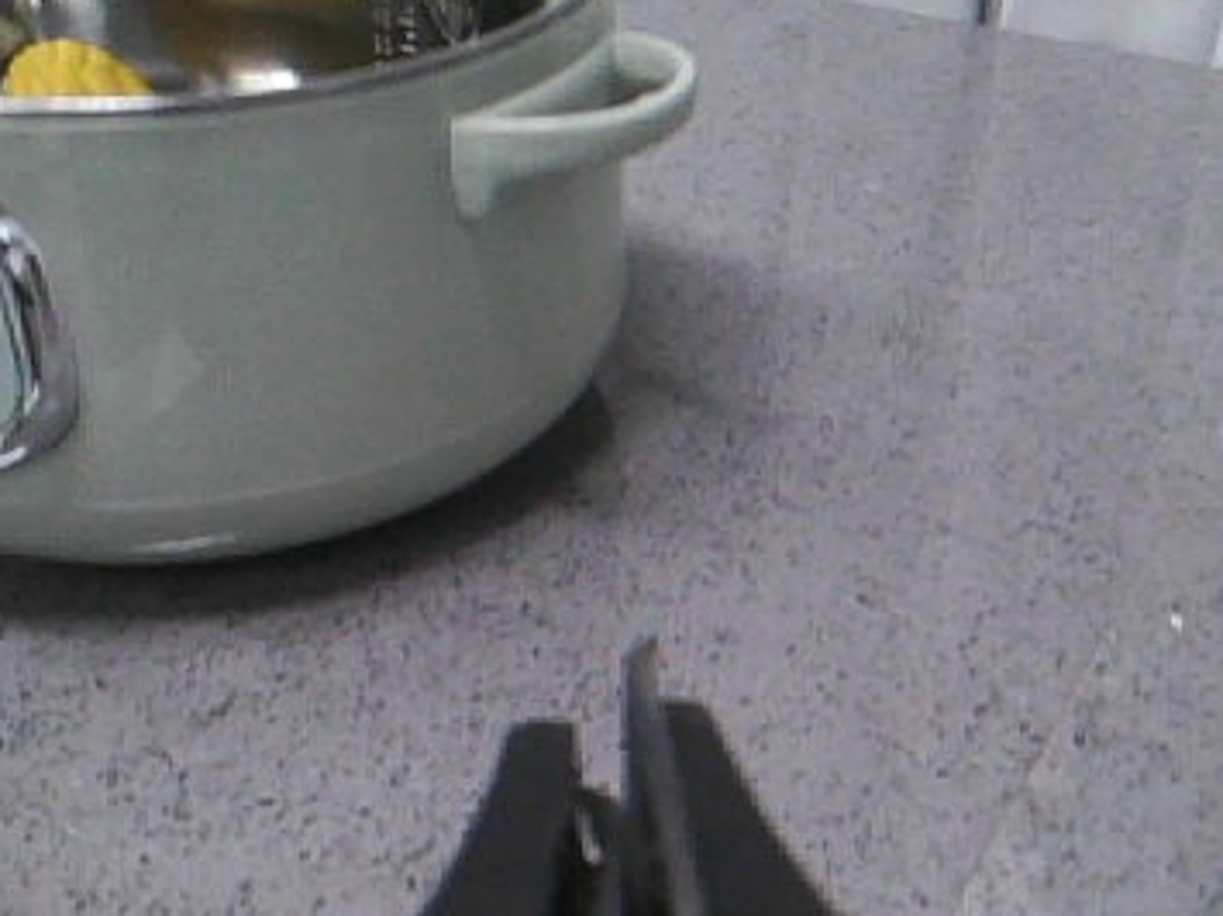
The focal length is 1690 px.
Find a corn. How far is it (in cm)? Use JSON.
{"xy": [53, 67], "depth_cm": 49.8}
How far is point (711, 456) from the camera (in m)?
0.484
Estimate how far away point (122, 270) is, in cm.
36.6
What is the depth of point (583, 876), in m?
0.092
